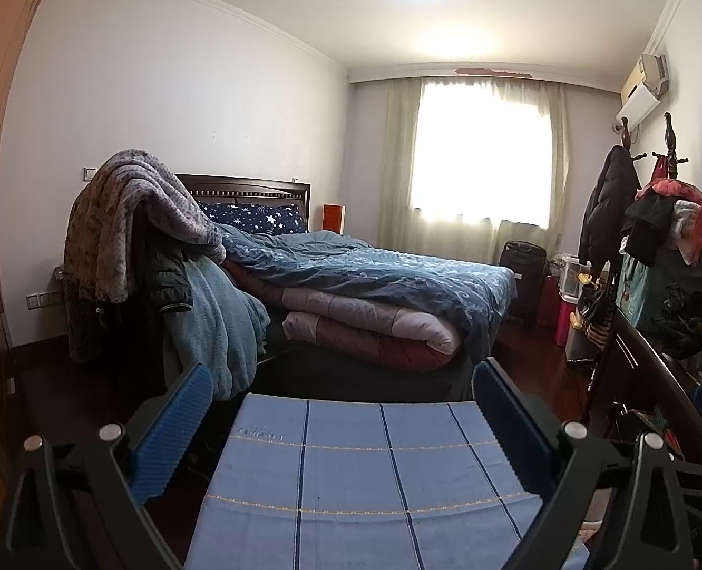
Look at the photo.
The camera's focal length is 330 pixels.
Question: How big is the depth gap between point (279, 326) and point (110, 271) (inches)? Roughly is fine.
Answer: 20 inches

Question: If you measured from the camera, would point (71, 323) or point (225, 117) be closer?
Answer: point (71, 323)

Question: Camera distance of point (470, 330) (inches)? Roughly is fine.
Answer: 31 inches

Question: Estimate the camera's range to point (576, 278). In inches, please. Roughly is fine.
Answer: 84 inches

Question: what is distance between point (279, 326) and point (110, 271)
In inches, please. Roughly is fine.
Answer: 24 inches

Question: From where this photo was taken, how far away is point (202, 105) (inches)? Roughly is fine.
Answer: 79 inches

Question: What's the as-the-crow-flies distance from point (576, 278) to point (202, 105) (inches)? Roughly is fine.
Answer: 127 inches

